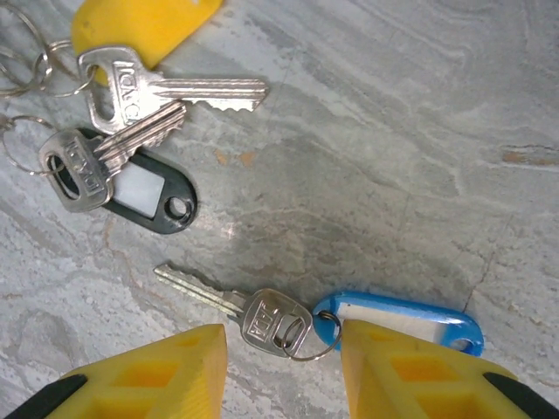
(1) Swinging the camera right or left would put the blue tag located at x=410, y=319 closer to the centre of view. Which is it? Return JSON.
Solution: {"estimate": "right"}
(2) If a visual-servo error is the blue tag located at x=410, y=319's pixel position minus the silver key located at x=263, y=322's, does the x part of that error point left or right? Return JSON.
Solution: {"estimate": "right"}
